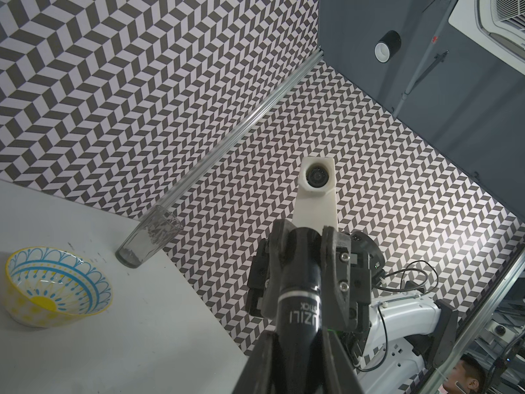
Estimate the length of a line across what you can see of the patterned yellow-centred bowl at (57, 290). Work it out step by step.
Real size: about 10.7 cm
Edges: (56, 249), (56, 326)
Apparent size = 326 - 249 = 77 px
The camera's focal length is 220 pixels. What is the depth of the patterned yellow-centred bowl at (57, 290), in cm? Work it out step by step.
Distance from the camera = focal length * real size / apparent size = 220 * 10.7 / 77 = 30.6 cm
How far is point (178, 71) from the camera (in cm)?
57.0
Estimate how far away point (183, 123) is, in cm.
68.5
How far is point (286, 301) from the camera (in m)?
0.099
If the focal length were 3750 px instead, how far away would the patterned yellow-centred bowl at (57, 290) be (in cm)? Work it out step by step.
Distance from the camera = focal length * real size / apparent size = 3750 * 10.7 / 77 = 521.1 cm
